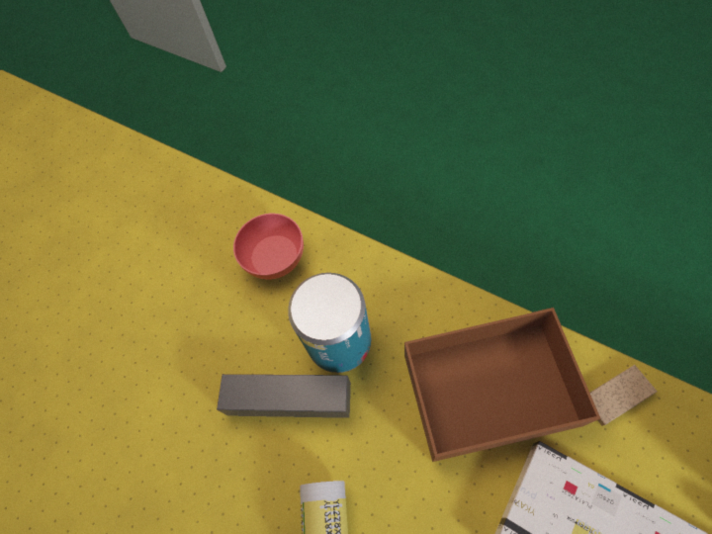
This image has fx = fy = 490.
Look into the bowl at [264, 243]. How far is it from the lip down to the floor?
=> 3.2 cm
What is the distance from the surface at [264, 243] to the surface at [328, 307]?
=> 19.2 cm
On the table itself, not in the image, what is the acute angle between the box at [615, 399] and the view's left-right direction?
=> 29 degrees
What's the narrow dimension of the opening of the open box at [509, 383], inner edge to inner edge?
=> 10.8 cm
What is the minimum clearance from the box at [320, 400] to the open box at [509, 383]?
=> 6.5 cm
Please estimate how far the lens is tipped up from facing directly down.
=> 27 degrees
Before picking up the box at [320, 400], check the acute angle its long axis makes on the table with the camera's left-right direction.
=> 2 degrees
